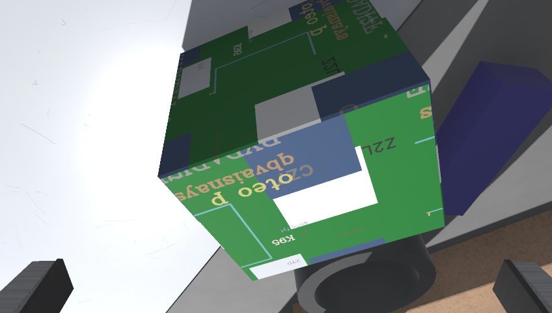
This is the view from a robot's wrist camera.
- deeper of the box at [304, 137] and the block at [487, 128]: The block.
- distance camera to the point at [245, 263]: 16.5 centimetres.
- sensor-to-point at [226, 116] distance: 13.4 centimetres.
- the point at [429, 49] distance from viewpoint: 19.7 centimetres.
- the block at [487, 128] → the box at [304, 137] length: 14.0 centimetres.
- measured depth of the point at [46, 232]: 27.3 centimetres.
